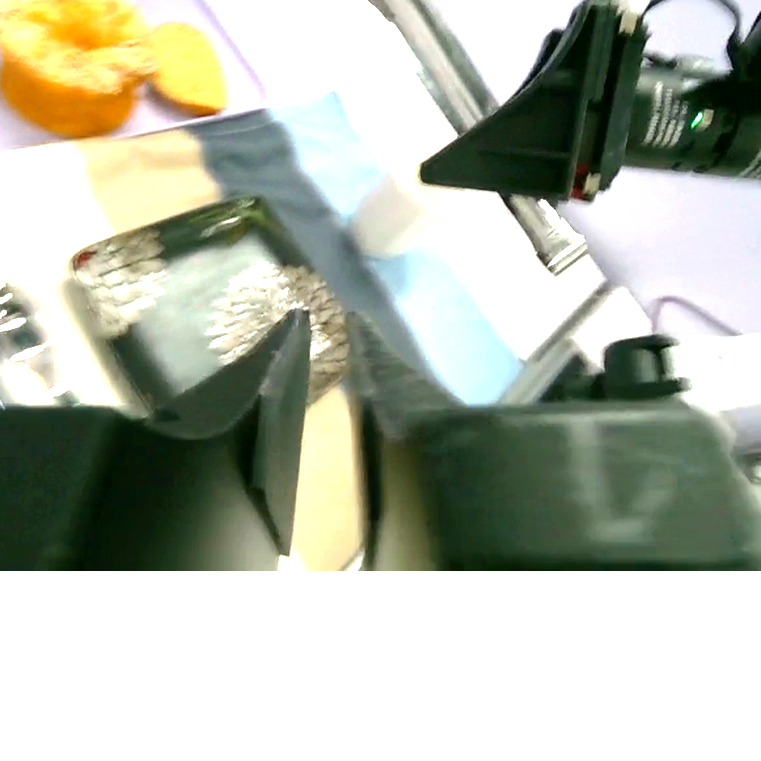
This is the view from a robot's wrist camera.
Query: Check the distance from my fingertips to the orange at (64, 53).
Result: Something like 36.3 centimeters.
